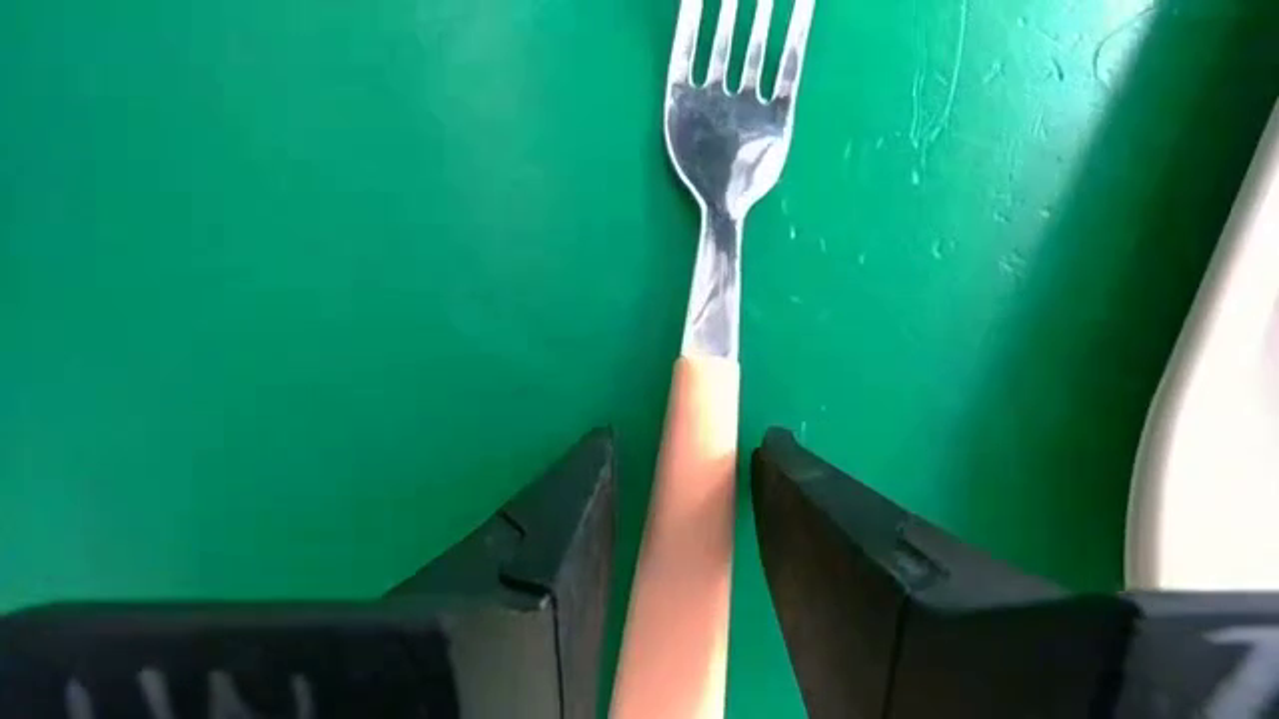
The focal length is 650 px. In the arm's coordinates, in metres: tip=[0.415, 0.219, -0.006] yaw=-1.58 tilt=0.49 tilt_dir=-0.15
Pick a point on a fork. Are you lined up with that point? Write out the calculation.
Fork: at (712, 180)
Where the gripper would land: (698, 469)
Offset right in the image ≈ 0.001 m
Offset up in the image ≈ 0.047 m
Image right, in the arm's axes = (cos(yaw), sin(yaw)) = (cos(-1.58), sin(-1.58)) = (-0.009, -1.000)
Image up, in the arm's axes = (-sin(yaw), cos(yaw)) = (1.000, -0.009)
Move = offset right × image right + offset up × image up = 0.001 × (-0.009, -1.000) + 0.047 × (1.000, -0.009) = (0.047, -0.001) m
Goal = tip + move = (0.415, 0.219) + (0.047, -0.001) = (0.462, 0.218) m
Distance to move = √(0.047² + (-0.001)²) = 0.047 m
Lined up (within 0.02 m)? 0.047 ≥ 0.02, so no
